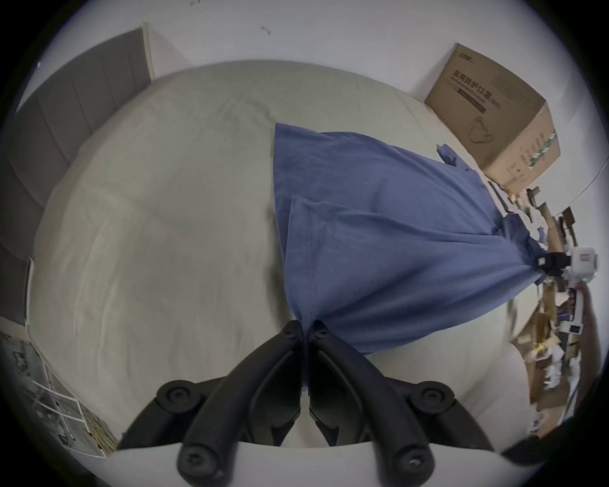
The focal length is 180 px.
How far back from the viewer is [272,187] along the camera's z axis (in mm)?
215

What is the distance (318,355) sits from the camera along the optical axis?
7.7cm

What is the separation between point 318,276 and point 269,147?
0.20 m

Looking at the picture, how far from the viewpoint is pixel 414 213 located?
8.79 inches

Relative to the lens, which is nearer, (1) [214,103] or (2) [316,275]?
(2) [316,275]

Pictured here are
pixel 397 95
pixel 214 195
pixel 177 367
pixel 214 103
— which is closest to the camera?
pixel 177 367

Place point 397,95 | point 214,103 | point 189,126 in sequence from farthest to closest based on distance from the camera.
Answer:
point 397,95, point 214,103, point 189,126

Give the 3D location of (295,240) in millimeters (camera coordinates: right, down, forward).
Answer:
(-9, -3, 177)

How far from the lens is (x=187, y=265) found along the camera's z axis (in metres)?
0.16

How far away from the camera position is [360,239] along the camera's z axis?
18.8 centimetres

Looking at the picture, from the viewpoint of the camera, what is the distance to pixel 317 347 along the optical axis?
7.9cm

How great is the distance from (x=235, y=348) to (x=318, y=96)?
1.727 feet

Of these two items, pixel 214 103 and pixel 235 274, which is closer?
pixel 235 274

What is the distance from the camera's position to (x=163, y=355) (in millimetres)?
119

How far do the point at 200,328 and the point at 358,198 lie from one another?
23.0 cm

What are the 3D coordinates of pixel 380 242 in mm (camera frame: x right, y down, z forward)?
(84, -1, 189)

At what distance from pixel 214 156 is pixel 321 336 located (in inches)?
10.30

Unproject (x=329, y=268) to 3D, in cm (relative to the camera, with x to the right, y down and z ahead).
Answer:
(2.3, 2.3, 16.5)

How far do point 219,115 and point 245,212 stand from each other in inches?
9.79

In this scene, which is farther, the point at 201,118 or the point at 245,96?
the point at 245,96

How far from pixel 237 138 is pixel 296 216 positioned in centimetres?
17.9

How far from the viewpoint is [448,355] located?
0.560 feet

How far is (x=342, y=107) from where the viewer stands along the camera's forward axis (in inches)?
13.78
